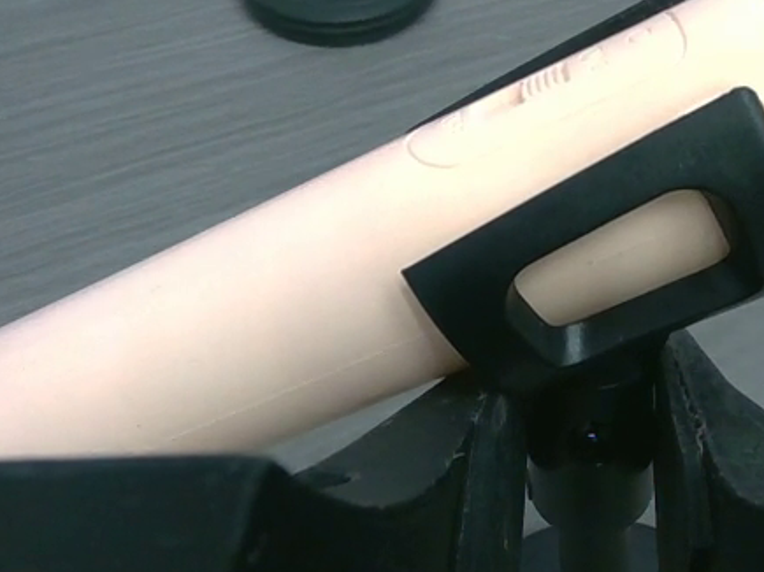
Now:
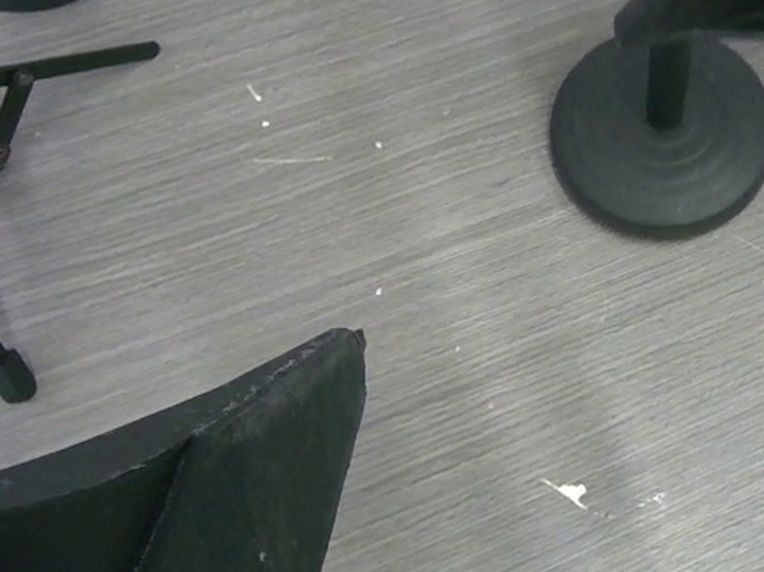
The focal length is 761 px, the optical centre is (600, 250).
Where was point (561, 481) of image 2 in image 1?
out of view
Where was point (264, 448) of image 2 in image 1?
on the gripper
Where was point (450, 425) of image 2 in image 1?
out of view
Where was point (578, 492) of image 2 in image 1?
out of view
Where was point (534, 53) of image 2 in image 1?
hidden
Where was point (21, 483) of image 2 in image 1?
on the gripper
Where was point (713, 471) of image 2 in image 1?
out of view
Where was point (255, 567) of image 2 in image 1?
on the gripper
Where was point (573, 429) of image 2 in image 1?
out of view
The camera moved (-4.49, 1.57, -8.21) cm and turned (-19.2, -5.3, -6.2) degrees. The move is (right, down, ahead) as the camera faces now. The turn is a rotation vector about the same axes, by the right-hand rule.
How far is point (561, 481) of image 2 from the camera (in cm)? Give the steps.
Match in image 1: out of view, so can't triangulate
Depth by eye: about 33.8 cm
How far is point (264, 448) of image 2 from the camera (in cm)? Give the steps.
Match in image 1: it moves with the camera, so can't triangulate
Depth by eye: about 10.4 cm
